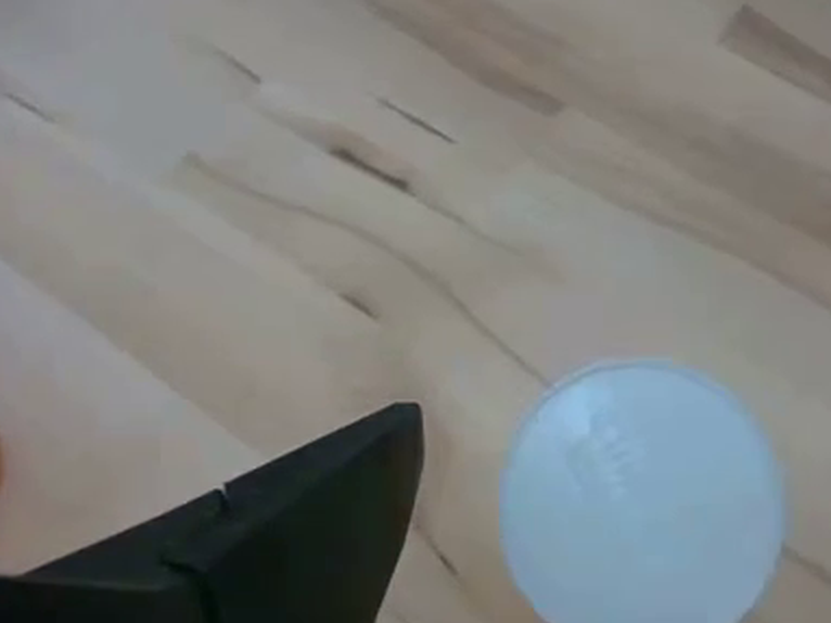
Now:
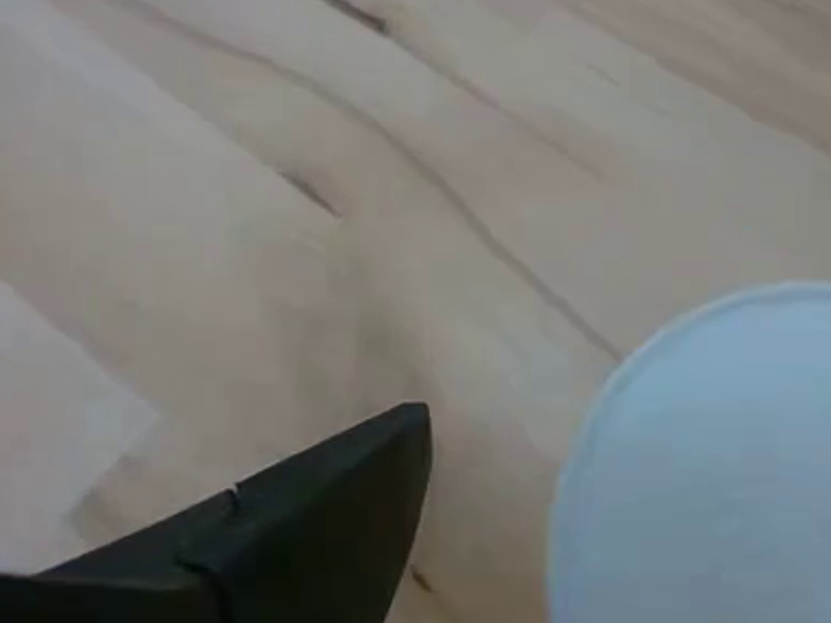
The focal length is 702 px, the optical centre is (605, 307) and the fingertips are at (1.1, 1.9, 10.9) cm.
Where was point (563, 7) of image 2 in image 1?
[528, 159]
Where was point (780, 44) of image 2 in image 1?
[685, 172]
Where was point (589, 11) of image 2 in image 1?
[546, 161]
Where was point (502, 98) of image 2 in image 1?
[486, 229]
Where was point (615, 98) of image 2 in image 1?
[565, 222]
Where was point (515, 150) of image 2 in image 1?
[496, 265]
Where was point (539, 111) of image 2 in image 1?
[512, 236]
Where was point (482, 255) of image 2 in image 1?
[476, 338]
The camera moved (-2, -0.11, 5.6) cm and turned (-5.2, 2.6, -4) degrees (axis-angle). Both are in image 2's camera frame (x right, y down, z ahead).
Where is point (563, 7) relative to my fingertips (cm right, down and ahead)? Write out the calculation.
Same point in image 1: (528, 159)
Lens distortion: small
Corrected for the turn = (528, 159) rotated by (5.2, -2.6, 4) degrees = (506, 84)
Disparity in y = 84 - 7 = 77 px
Pixels from centre = 84 - 307 = -223 px
Depth = (focal length * move down - pixels from centre * move ahead) / disparity = (702 * (-0.11) - (-223) * 5.6) / 77 = (-77.22 - (-1248.8)) / 77 = 1171.58 / 77 = 15.2 cm
Right of the camera = (x - centre x) * depth / focal length = (563 - 605) * 15.2 / 702 = -0.9 cm
Down from the camera = (y - centre y) * depth / focal length = (7 - 307) * 15.2 / 702 = -6.5 cm
Offset = (right, down, depth) - fingertips = (-0.9, -6.5, 15.2) - (1.1, 1.9, 10.9) = (-2.0, -8.4, 4.3) cm
Between the fingers? no
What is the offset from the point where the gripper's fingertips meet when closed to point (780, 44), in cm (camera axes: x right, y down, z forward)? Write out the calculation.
Same point in image 1: (685, 172)
Lens distortion: small
Corrected for the turn = (685, 172) rotated by (5.2, -2.6, 4) degrees = (666, 110)
Disparity in x = 666 - 780 = -114 px
Pixels from centre = 666 - 605 = 61 px
Depth = (focal length * move right - pixels from centre * move ahead) / disparity = (702 * (-2) - 61 * 5.6) / (-114) = (-1404 - 341.6) / (-114) = -1745.6 / (-114) = 15.3 cm
Right of the camera = (x - centre x) * depth / focal length = (780 - 605) * 15.3 / 702 = 3.8 cm
Down from the camera = (y - centre y) * depth / focal length = (44 - 307) * 15.3 / 702 = -5.7 cm
Offset = (right, down, depth) - fingertips = (3.8, -5.7, 15.3) - (1.1, 1.9, 10.9) = (2.7, -7.6, 4.4) cm
Between the fingers? no
